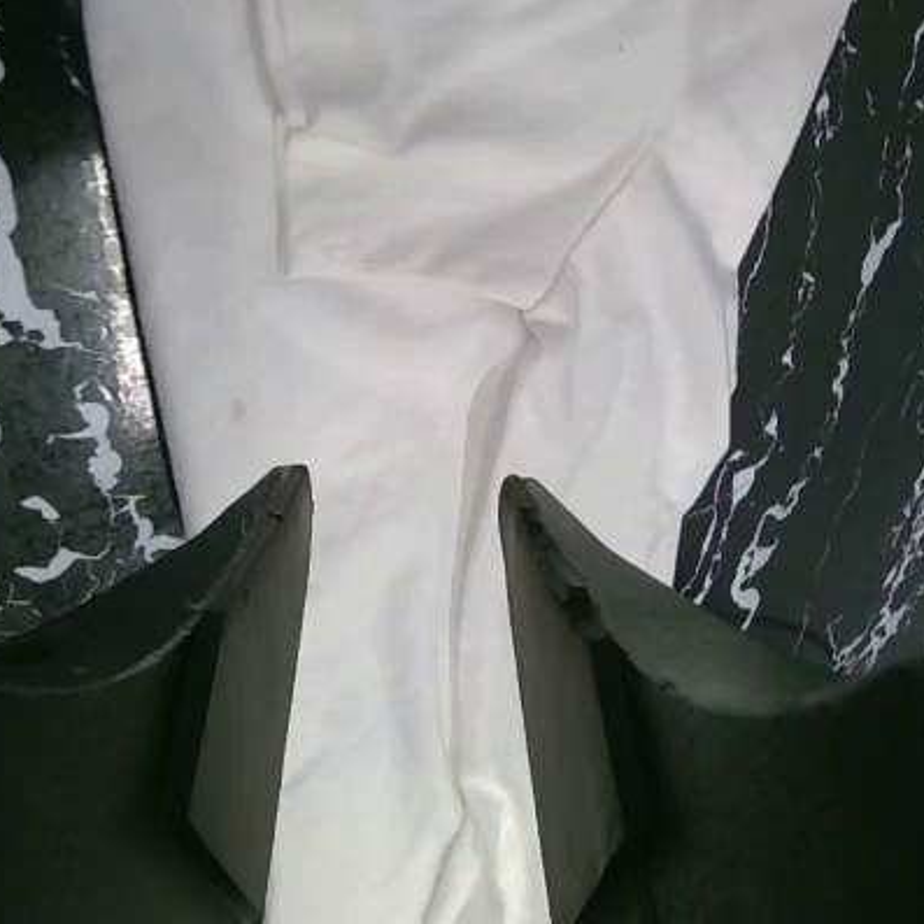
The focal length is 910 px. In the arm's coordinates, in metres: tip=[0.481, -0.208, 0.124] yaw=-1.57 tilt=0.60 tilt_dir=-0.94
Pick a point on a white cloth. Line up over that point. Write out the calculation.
White cloth: pixel (462, 87)
Where the gripper would land: (221, 278)
Offset right in the image ≈ 0.064 m
Offset up in the image ≈ 0.040 m
Image right, in the arm's axes = (cos(yaw), sin(yaw)) = (cos(-1.57), sin(-1.57)) = (0.001, -1.000)
Image up, in the arm's axes = (-sin(yaw), cos(yaw)) = (1.000, 0.001)
Move = offset right × image right + offset up × image up = 0.064 × (0.001, -1.000) + 0.040 × (1.000, 0.001) = (0.040, -0.064) m
New position = tip + move = (0.481, -0.208) + (0.040, -0.064) = (0.521, -0.272) m
Length of the move = √(0.040² + (-0.064)²) = 0.075 m
Lined up before moving (within 0.02 m)? 0.075 ≥ 0.02, so no
